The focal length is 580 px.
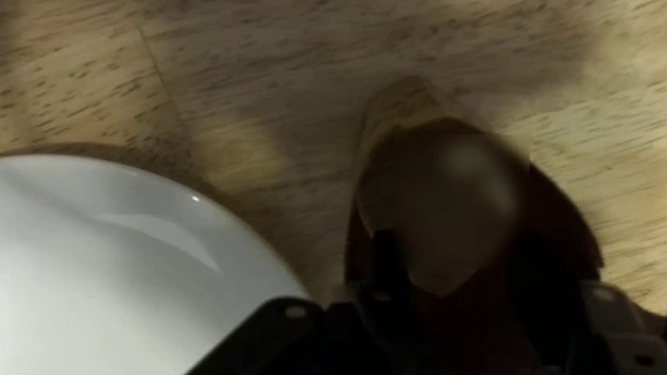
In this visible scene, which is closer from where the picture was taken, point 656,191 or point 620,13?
point 620,13

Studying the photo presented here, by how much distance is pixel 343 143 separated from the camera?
19.3 cm

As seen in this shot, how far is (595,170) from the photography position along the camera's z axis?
19.6 cm

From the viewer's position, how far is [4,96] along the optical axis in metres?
0.19

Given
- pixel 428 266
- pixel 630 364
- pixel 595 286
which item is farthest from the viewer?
pixel 428 266

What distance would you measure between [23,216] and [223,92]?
0.249ft

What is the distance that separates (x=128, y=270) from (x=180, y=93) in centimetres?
6.6

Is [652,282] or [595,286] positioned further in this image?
[652,282]

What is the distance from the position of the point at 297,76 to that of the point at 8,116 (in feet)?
0.31

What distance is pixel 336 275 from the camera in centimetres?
21.5

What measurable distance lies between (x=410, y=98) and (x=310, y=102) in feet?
0.11

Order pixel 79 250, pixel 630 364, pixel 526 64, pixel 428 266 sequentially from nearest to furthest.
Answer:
1. pixel 630 364
2. pixel 428 266
3. pixel 526 64
4. pixel 79 250

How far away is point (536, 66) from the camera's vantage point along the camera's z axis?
18.1cm

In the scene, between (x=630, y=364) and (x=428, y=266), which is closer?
(x=630, y=364)

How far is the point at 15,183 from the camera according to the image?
0.599 ft

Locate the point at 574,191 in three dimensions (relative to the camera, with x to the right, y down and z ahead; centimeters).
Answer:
(8.4, 0.1, 19.9)

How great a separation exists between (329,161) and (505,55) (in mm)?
66

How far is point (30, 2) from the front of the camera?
6.93 inches

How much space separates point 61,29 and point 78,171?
0.04 metres

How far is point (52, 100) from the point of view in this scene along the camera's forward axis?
18.9 centimetres

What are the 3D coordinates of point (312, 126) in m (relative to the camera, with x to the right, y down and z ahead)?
(-0.007, -0.020, 0.191)

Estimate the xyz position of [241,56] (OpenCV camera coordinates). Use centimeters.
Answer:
(-2.8, -4.0, 18.2)

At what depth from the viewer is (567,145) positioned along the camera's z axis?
7.57 inches
